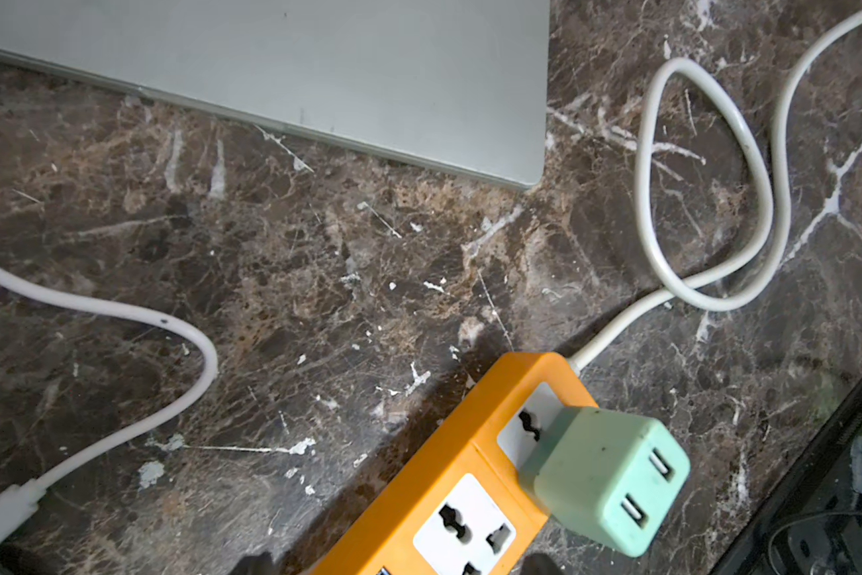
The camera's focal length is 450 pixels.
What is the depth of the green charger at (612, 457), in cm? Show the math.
True span ≈ 4.4 cm
Endpoints: (572, 530), (636, 415)
Span in the image = √((636 − 572)² + (530 − 415)²) = 132 px
Depth = focal length × true span ÷ span in the image = 450 × 4.4 ÷ 132 = 15.0 cm
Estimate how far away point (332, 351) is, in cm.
19.3
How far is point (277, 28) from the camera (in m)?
0.182
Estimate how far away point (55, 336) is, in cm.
16.0
